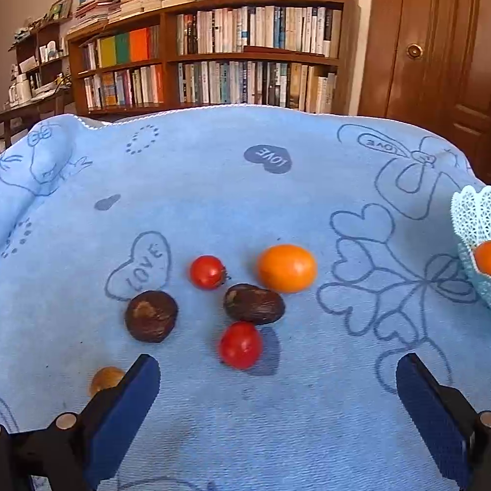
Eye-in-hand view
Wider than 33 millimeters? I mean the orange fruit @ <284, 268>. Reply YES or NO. YES
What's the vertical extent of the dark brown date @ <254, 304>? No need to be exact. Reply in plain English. It's 26 millimeters tall.
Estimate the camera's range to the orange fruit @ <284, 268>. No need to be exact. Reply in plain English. Roughly 216 millimeters.
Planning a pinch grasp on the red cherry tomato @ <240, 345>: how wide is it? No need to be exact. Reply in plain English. 25 millimeters wide.
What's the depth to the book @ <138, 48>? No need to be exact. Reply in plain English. Around 1123 millimeters.
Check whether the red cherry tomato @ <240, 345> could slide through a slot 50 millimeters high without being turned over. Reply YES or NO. YES
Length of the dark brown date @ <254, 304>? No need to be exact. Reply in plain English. Maybe 41 millimeters.
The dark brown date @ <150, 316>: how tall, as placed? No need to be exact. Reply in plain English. I'd say 19 millimeters.
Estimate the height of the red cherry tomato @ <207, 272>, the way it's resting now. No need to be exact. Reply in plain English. It's 17 millimeters tall.
